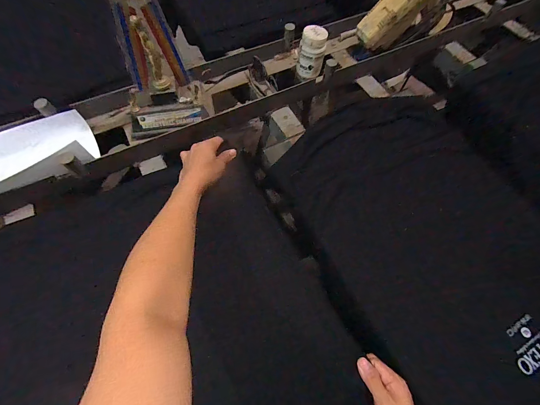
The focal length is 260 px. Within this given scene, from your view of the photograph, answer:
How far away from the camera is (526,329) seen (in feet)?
1.328

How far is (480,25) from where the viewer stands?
735mm

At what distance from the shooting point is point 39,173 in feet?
1.521

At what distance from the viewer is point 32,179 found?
0.463 meters

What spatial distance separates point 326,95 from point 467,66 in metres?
0.391

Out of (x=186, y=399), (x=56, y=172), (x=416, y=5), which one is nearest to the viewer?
(x=186, y=399)

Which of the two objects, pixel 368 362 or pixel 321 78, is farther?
pixel 321 78

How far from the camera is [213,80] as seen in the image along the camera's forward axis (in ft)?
2.101

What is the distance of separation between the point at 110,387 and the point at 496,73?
94.9cm

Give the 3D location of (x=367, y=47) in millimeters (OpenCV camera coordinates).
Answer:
(246, -392, 655)

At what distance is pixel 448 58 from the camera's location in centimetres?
71.2

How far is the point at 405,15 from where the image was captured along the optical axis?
609mm

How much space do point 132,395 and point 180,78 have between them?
52.5 centimetres

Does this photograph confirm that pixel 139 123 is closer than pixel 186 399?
No

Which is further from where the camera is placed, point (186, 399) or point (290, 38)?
point (290, 38)

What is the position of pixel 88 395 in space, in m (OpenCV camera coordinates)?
(-0.144, 0.153, 0.206)

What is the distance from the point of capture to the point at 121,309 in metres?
0.256

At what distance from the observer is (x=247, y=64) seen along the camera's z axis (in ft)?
2.099

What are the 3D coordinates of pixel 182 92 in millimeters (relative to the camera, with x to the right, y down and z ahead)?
(-183, -231, 546)

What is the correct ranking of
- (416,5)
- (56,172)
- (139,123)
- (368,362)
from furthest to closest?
1. (416,5)
2. (139,123)
3. (56,172)
4. (368,362)

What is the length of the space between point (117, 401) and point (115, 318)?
0.249 feet

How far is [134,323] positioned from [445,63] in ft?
3.042

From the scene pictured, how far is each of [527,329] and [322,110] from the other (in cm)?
56.6
